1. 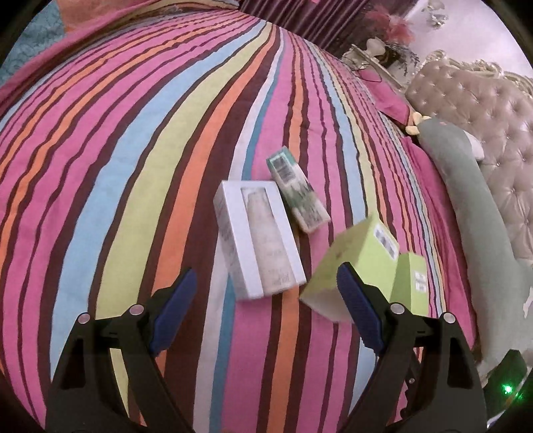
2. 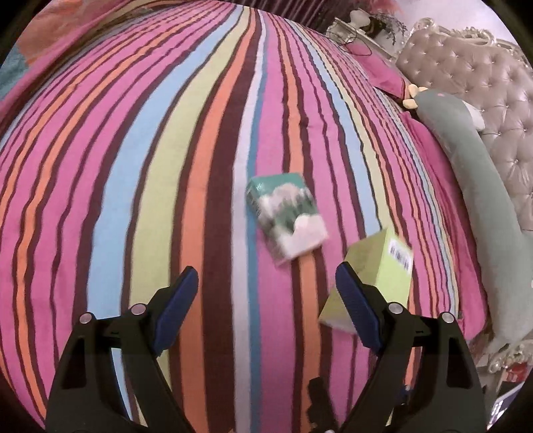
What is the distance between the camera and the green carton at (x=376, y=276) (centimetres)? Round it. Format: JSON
{"value_cm": 13}
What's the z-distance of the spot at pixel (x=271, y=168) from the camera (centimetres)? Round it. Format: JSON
{"value_cm": 20}
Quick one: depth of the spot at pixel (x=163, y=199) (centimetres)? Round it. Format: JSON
{"value_cm": 15}
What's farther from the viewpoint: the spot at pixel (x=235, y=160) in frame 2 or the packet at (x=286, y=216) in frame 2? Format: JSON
{"value": "spot at pixel (x=235, y=160) in frame 2"}
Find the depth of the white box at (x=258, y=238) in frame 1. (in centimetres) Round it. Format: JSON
{"value_cm": 13}
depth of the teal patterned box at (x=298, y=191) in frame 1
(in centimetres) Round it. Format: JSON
{"value_cm": 15}
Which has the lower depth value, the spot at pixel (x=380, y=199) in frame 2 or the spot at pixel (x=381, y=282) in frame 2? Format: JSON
{"value": "spot at pixel (x=381, y=282) in frame 2"}
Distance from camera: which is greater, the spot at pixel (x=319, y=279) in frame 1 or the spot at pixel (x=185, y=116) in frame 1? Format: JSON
{"value": "spot at pixel (x=185, y=116) in frame 1"}
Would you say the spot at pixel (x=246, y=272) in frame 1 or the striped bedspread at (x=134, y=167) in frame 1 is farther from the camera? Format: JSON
{"value": "striped bedspread at (x=134, y=167) in frame 1"}
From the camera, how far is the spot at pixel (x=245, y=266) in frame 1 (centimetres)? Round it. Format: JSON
{"value_cm": 12}
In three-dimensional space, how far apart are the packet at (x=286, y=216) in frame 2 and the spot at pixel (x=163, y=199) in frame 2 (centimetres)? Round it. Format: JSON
{"value_cm": 10}
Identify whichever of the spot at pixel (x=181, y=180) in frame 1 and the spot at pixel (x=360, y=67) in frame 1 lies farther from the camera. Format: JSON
{"value": "spot at pixel (x=360, y=67) in frame 1"}
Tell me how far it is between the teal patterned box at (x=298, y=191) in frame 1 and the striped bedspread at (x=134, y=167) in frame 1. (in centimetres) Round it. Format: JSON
{"value_cm": 14}
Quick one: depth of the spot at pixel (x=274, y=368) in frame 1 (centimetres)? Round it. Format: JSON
{"value_cm": 13}
